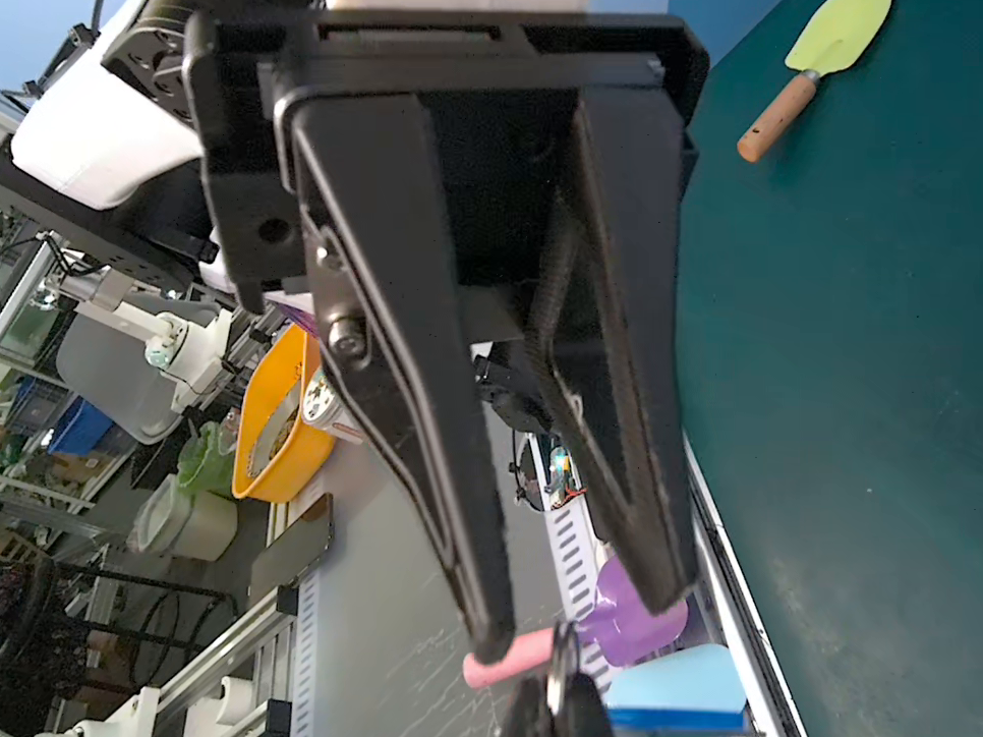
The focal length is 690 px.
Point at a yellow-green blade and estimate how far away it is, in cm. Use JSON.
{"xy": [848, 21], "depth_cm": 59.2}
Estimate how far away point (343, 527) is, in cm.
80.6
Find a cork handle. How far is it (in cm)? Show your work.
Location: (800, 90)
Edges: (742, 157), (815, 74)
Apparent size = √((815 - 742)² + (157 - 74)²) = 111 px
Actual size ≈ 9.3 cm
Distance = focal length · actual size / apparent size = 690 · 9.3 / 111 = 57.8 cm
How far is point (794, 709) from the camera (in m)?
0.394
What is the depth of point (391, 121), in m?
0.119
